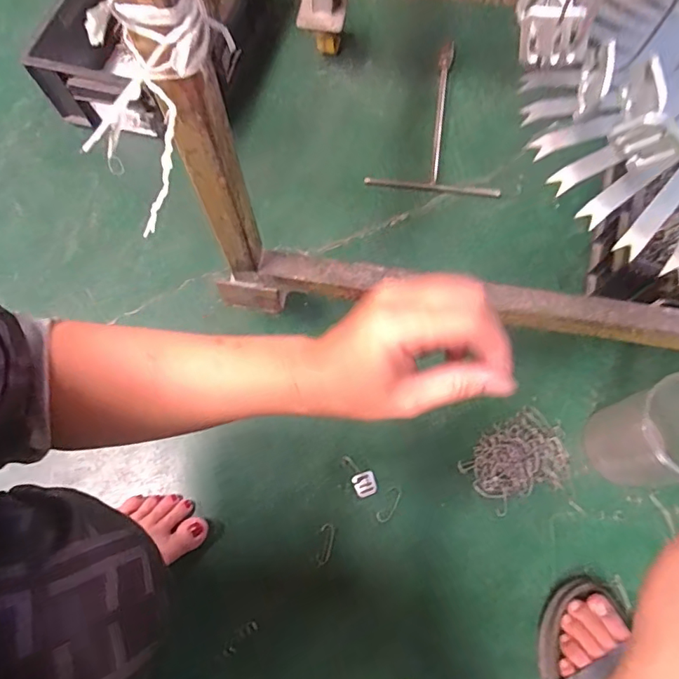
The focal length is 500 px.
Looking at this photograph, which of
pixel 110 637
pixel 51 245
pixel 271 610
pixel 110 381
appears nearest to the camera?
pixel 110 637

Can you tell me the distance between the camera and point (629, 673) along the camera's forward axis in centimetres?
14.9

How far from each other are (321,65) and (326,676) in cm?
88.2

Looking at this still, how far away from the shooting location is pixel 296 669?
530 mm

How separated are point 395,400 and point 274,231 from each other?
0.49m

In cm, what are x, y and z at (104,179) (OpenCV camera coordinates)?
(-35.5, -24.0, 74.7)

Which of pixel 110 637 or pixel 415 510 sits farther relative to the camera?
pixel 415 510

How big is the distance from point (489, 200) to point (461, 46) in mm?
309

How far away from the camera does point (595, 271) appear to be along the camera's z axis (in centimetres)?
67.1

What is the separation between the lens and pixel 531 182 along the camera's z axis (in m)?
0.75

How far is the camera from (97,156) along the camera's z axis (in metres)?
0.75

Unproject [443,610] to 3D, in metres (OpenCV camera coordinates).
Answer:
(0.114, 0.297, 0.543)

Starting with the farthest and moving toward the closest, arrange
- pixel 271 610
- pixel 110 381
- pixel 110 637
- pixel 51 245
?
pixel 51 245 > pixel 271 610 > pixel 110 381 > pixel 110 637

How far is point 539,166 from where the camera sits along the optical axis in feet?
2.51

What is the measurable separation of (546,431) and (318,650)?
0.36 m

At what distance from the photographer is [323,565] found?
1.840 feet

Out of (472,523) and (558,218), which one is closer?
(472,523)

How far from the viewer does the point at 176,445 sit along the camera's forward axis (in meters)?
0.60

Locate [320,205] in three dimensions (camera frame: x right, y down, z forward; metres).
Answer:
(-0.027, -0.191, 0.710)

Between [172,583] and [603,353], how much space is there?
0.59m

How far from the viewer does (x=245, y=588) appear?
55.2cm

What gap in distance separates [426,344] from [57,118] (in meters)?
0.79

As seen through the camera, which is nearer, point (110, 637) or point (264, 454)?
point (110, 637)
